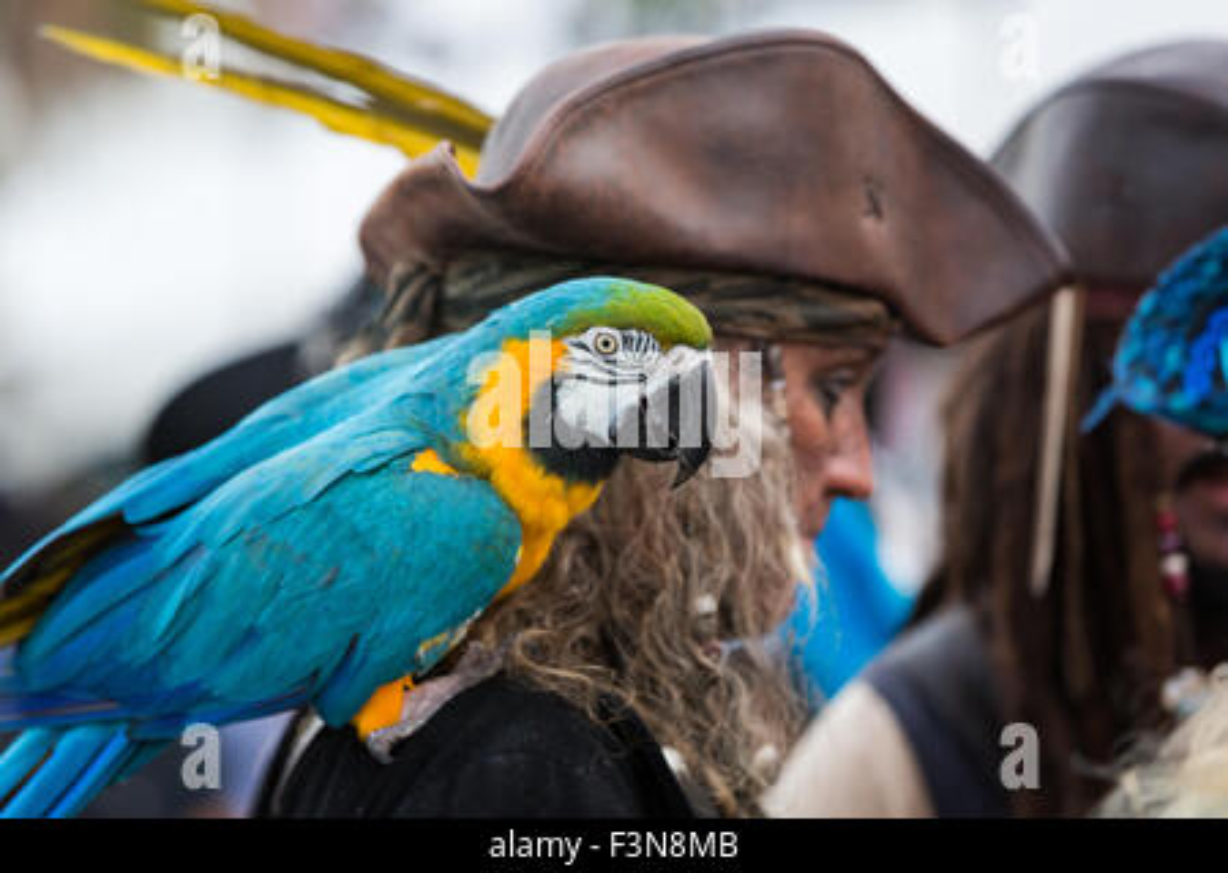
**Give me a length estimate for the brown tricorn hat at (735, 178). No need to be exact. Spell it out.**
Fourteen inches

